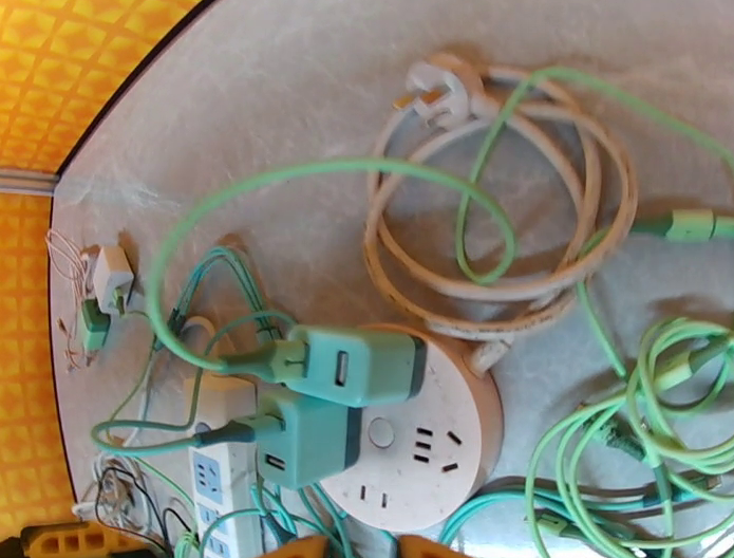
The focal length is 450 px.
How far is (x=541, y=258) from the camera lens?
18.6cm

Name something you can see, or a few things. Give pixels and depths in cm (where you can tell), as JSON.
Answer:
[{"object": "coiled pale pink cable", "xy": [499, 286]}, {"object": "round pale pink socket disc", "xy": [432, 451], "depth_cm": 17.9}, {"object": "grey marbled counter", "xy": [346, 86], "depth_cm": 25.5}]

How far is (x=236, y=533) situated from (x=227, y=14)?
0.432 meters

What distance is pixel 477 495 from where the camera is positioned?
0.635 ft

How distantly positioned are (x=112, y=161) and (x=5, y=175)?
361 millimetres

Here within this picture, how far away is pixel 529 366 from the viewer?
0.613ft

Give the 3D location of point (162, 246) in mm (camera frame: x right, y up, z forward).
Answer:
(-183, 31, 368)

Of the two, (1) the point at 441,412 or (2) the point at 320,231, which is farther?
(2) the point at 320,231

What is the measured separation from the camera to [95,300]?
1.427ft

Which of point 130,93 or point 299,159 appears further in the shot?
point 130,93

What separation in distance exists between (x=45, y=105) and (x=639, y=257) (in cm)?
69.9

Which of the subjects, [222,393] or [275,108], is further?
[275,108]

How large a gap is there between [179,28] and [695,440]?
57.4 cm

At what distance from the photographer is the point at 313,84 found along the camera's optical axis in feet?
0.890

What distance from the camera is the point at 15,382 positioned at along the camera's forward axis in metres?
0.556

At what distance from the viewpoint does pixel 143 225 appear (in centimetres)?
39.5

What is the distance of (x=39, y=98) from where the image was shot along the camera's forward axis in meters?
0.447

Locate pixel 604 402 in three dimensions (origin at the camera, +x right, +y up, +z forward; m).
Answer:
(0.094, -0.046, 0.151)
